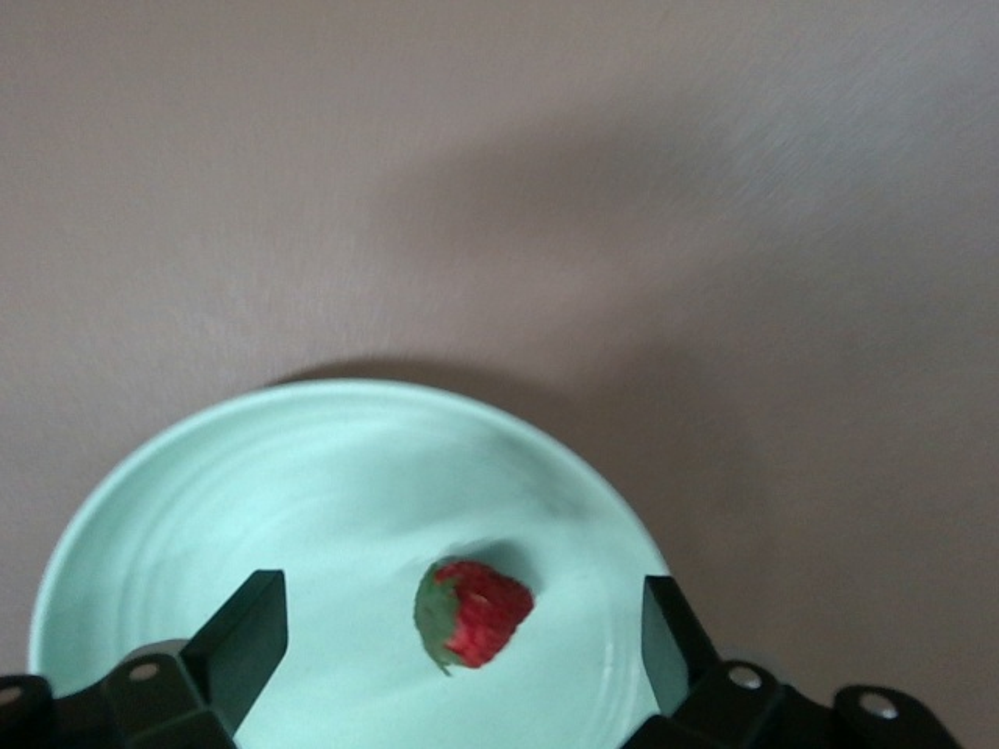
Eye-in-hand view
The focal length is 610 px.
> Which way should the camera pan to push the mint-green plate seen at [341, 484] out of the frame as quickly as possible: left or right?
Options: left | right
right
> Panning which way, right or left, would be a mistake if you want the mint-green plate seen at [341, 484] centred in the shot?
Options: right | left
right
